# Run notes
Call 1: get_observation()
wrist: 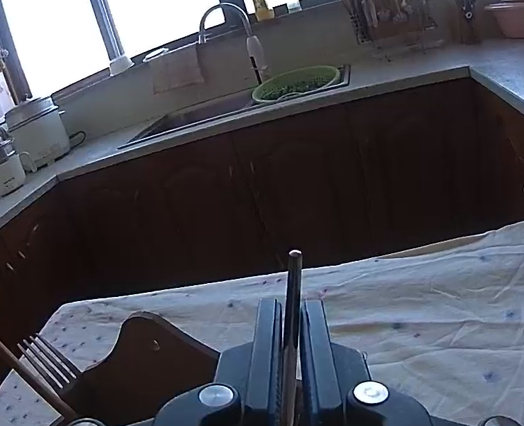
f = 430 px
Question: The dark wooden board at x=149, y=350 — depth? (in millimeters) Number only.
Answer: 181

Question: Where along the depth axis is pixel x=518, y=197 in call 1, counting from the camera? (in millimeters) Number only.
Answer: 774

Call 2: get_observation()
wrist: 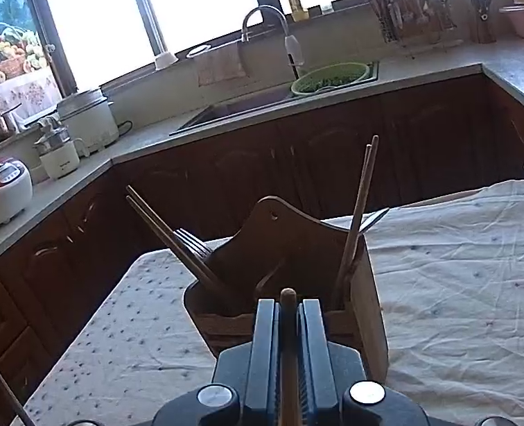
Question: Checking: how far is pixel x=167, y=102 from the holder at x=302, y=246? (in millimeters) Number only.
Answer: 1791

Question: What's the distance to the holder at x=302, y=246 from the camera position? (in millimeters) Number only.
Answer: 335

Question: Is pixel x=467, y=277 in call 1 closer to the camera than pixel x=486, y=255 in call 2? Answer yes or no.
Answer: yes

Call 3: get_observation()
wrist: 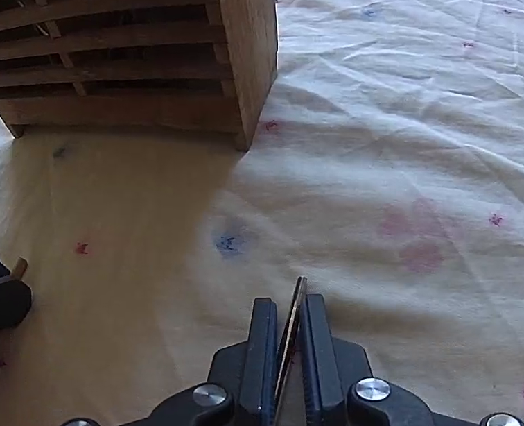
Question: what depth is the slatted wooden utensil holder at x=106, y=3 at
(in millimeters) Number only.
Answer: 123

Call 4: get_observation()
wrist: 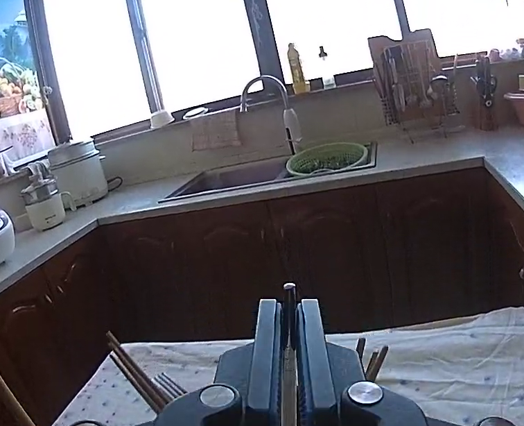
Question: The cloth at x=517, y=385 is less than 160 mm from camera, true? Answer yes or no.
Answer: no

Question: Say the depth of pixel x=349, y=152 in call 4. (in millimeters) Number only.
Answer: 1468

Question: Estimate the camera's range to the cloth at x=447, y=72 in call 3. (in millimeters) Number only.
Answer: 179

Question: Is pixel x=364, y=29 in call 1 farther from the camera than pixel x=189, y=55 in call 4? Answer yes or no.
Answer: no

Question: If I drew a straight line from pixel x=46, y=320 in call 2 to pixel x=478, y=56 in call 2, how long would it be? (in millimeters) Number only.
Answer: 1572

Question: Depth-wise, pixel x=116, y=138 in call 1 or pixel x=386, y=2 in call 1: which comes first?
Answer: pixel x=386, y=2 in call 1

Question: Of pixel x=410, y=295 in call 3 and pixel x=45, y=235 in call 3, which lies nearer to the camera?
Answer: pixel x=410, y=295 in call 3

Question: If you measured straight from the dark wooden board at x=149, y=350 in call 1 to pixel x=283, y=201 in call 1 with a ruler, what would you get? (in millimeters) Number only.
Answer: 1054

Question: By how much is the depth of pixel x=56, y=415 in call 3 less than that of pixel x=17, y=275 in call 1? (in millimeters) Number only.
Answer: 1033

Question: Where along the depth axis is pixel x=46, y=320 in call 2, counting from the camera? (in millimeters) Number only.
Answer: 1165

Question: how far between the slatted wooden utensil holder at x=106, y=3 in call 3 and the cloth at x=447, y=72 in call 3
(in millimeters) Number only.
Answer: 150

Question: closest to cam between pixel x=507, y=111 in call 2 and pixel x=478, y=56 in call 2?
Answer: pixel x=507, y=111 in call 2

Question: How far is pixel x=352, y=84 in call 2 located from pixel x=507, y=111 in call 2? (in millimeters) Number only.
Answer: 508

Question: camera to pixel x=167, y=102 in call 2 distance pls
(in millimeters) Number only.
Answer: 1967

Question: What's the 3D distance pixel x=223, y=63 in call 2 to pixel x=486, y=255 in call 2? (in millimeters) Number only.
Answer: 1579

